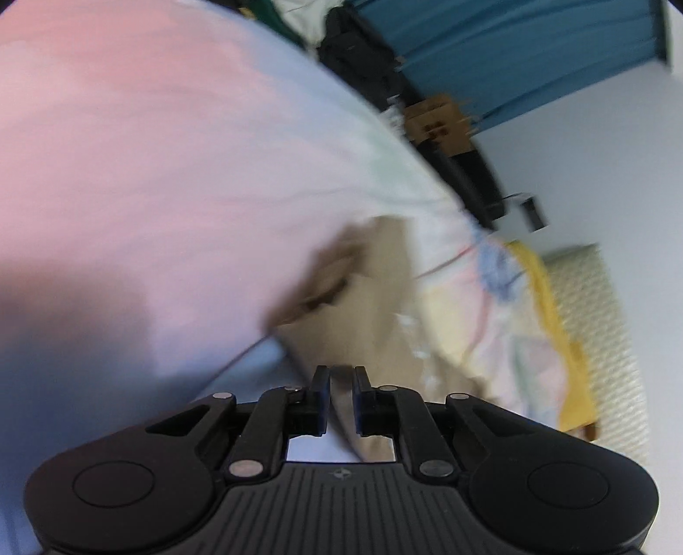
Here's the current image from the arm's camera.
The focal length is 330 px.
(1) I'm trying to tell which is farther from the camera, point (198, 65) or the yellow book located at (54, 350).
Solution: not in view
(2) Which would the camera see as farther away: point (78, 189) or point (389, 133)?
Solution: point (389, 133)
